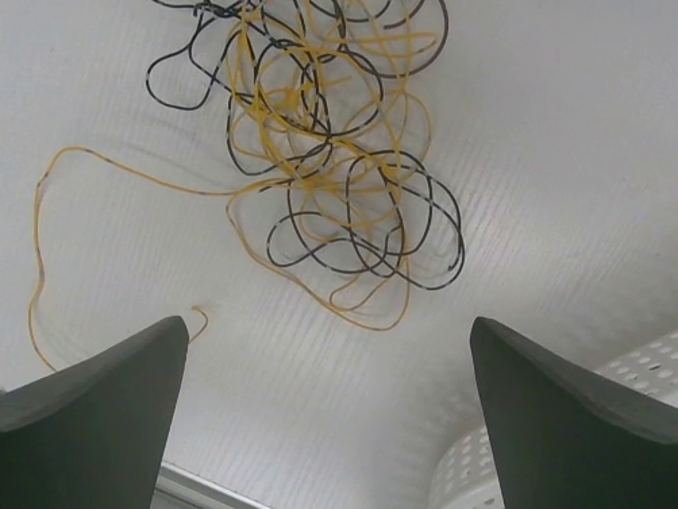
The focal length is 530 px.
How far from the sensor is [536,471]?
102mm

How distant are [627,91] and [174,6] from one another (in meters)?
0.242

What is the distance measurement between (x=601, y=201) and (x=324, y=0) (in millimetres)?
179

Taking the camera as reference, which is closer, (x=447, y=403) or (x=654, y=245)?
(x=654, y=245)

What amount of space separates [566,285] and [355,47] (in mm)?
171

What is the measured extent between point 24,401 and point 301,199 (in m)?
0.220

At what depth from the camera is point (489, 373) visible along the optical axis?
0.133 m

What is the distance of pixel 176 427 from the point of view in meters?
0.329

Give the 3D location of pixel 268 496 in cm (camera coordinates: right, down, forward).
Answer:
(-4.6, 15.7, 33.7)

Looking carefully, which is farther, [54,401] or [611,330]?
[611,330]

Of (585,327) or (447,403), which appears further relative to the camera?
(447,403)

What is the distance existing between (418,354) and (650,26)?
0.210 metres

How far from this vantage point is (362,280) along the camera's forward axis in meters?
0.304

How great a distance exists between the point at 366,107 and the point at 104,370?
0.706 ft

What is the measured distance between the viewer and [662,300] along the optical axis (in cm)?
29.1

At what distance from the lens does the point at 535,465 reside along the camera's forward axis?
10.3 centimetres

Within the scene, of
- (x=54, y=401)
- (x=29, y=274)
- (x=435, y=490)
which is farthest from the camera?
(x=29, y=274)

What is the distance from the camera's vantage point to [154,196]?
0.303m

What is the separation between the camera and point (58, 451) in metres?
0.081

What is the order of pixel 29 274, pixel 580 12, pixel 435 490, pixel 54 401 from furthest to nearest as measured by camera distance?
pixel 29 274 → pixel 435 490 → pixel 580 12 → pixel 54 401

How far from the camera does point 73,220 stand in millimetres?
308

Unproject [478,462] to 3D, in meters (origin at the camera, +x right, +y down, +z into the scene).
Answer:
(0.072, 0.106, 0.267)

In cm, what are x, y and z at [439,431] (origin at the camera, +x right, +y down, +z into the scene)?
(6.2, 10.9, 32.4)
